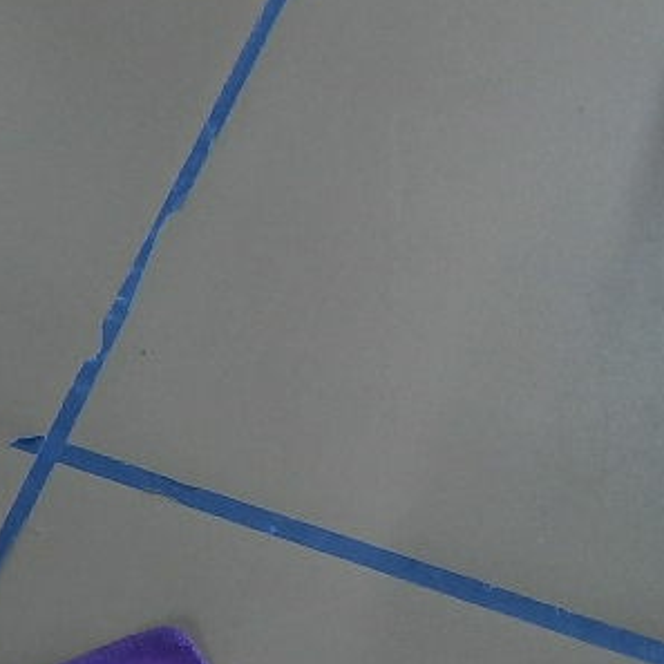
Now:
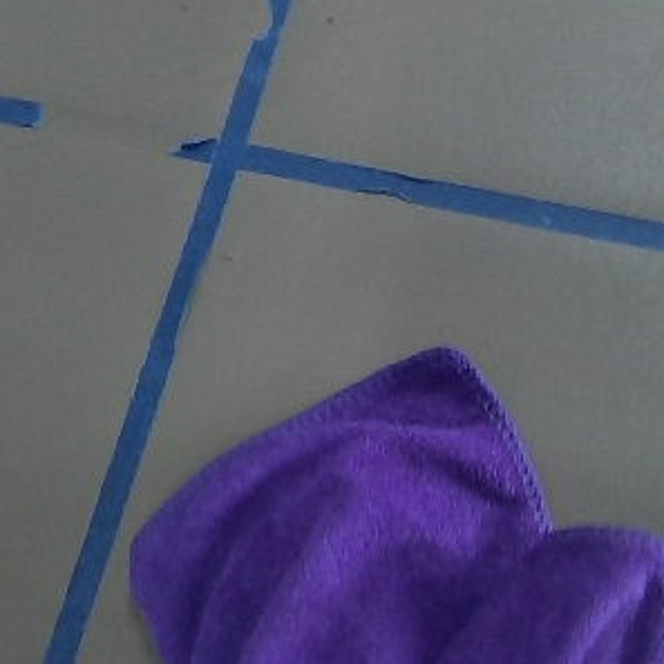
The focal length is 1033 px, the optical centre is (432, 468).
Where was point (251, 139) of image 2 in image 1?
[70, 439]
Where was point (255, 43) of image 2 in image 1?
[86, 364]
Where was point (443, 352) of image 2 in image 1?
[169, 630]
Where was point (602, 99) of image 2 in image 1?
[332, 437]
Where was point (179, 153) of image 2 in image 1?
[16, 444]
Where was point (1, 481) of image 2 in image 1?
out of view
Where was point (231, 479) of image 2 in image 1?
out of view
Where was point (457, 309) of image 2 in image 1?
[196, 592]
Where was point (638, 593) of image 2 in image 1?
out of view
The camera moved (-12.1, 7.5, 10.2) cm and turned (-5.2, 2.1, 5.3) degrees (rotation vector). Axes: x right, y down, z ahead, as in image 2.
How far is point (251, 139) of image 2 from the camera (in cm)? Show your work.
In image 1: (70, 439)
Lens distortion: small
With the camera's turn undone = (70, 439) rotated by (5.2, -2.1, -5.3) degrees = (19, 380)
Disparity in y = 380 - 139 = 241 px
Pixels from centre = 380 - 468 = -88 px
Depth = (focal length × move down - pixels from centre × move ahead) / disparity = (1033 × 7.5 - (-88) × 10.2) / 241 = (7747.5 - (-897.6)) / 241 = 8645.1 / 241 = 35.9 cm
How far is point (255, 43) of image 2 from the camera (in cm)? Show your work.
In image 1: (86, 364)
Lens distortion: small
With the camera's turn undone = (86, 364) rotated by (5.2, -2.1, -5.3) degrees = (26, 301)
Disparity in y = 301 - 43 = 258 px
Pixels from centre = 301 - 468 = -167 px
Depth = (focal length × move down - pixels from centre × move ahead) / disparity = (1033 × 7.5 - (-167) × 10.2) / 258 = (7747.5 - (-1703.4)) / 258 = 9450.9 / 258 = 36.6 cm
